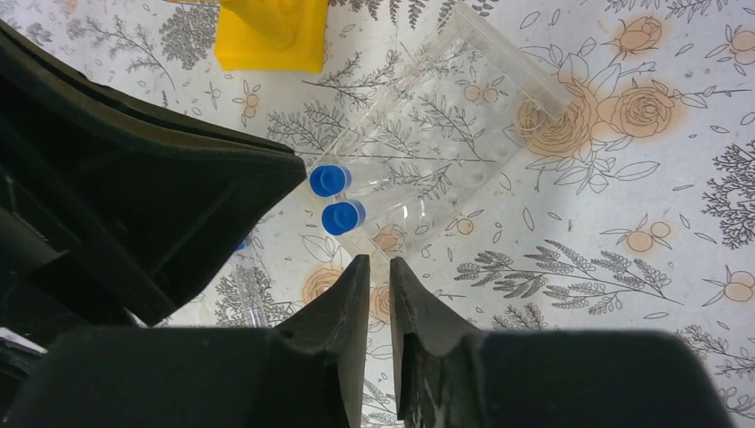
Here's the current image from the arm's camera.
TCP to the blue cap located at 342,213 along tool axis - 1.9 cm
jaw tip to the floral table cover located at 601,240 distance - 13.0 cm
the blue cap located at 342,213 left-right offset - 1.5 cm left
